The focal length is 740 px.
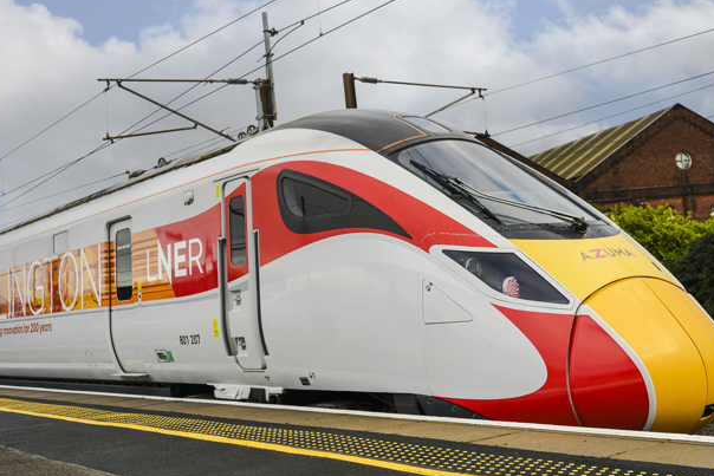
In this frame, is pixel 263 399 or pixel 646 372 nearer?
pixel 646 372

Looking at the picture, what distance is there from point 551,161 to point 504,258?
43.6m

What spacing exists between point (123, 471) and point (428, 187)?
332 centimetres

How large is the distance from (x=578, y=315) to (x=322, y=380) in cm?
249

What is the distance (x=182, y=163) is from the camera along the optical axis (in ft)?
29.7

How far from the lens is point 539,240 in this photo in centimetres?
589

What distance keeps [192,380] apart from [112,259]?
2.33 metres

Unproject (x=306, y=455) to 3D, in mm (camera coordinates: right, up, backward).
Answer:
(-322, -1390, -4724)

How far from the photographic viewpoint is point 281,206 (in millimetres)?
7160

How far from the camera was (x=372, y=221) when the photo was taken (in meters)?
6.37

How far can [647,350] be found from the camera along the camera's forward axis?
524cm

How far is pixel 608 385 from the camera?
5.19m

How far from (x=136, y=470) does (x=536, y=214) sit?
3.74 metres

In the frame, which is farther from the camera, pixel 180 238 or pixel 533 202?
pixel 180 238

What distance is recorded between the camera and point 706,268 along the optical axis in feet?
67.4

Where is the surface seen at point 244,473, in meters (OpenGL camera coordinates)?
(-0.67, -1.40, -4.36)

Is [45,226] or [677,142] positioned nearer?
[45,226]

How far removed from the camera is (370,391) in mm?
6391

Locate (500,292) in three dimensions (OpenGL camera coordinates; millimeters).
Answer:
(1058, -403, -5566)

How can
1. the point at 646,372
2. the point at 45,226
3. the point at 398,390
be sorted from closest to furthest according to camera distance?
1. the point at 646,372
2. the point at 398,390
3. the point at 45,226

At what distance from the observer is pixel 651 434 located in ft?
15.1

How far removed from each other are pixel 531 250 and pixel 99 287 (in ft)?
21.1

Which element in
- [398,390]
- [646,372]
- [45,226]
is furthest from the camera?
[45,226]
